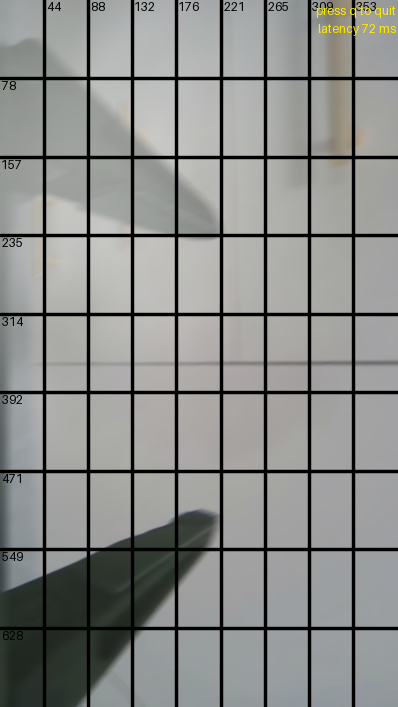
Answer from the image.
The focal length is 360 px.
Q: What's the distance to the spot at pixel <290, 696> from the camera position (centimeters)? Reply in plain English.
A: That's 28.5 cm.
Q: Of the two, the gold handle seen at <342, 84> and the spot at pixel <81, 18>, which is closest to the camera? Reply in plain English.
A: Looks like the gold handle seen at <342, 84>.
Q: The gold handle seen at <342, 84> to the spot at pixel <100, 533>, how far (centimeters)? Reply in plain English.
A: Roughly 56.2 cm in a straight line.
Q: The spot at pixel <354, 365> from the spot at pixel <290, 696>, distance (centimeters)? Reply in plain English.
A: About 27.1 cm.
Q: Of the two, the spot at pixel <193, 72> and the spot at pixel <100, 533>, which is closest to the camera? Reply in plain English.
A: It's the spot at pixel <193, 72>.
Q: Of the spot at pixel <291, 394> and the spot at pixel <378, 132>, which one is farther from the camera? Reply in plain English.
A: the spot at pixel <291, 394>
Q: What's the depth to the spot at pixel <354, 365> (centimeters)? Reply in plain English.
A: Its depth is about 23.9 cm.
